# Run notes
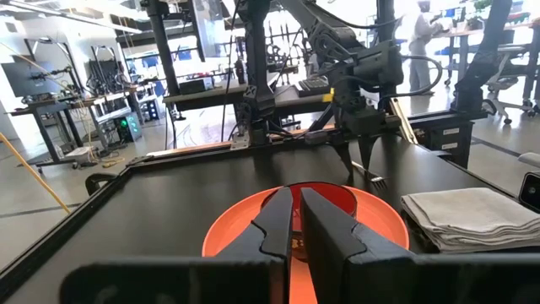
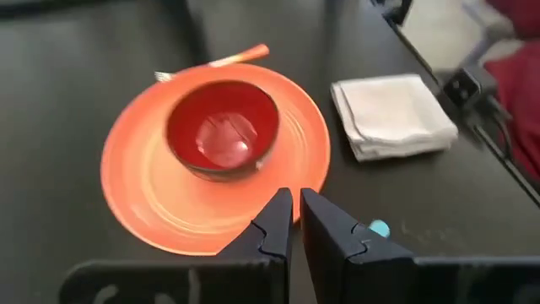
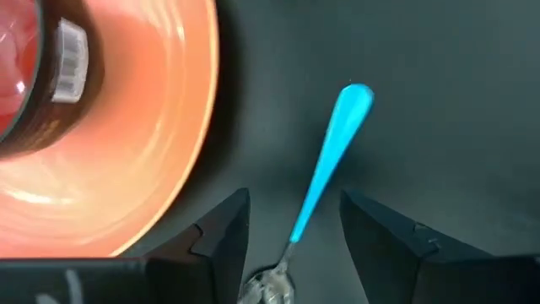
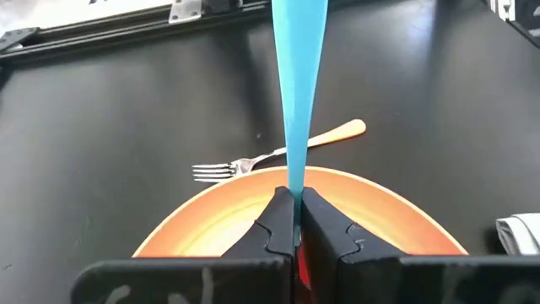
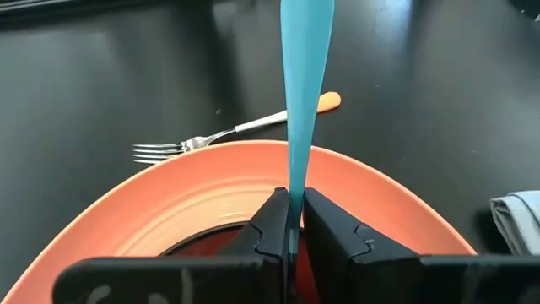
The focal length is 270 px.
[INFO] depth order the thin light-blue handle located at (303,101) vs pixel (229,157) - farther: pixel (229,157)
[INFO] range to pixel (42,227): 20.2 cm
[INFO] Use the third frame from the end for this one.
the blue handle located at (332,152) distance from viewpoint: 16.7 cm
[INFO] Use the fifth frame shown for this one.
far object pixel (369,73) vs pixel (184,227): pixel (369,73)
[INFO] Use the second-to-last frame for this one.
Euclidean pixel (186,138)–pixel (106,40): 28.5 cm
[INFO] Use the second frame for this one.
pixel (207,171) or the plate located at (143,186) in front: pixel (207,171)
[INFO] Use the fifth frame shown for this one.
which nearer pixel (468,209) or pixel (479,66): pixel (468,209)
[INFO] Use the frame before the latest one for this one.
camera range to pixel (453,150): 25.3 cm
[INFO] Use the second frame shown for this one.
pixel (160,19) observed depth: 49.7 cm
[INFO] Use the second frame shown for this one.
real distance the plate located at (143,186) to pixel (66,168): 12.1 cm
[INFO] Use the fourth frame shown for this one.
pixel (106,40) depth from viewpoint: 45.0 cm
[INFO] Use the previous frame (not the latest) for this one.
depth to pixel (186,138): 30.9 cm
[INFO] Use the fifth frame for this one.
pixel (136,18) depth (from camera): 36.7 cm
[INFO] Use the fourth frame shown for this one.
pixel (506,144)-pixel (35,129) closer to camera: pixel (506,144)
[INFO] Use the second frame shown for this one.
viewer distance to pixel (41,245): 28.9 cm
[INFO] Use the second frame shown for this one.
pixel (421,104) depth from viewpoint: 34.9 cm
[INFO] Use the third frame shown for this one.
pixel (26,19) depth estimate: 14.4 cm
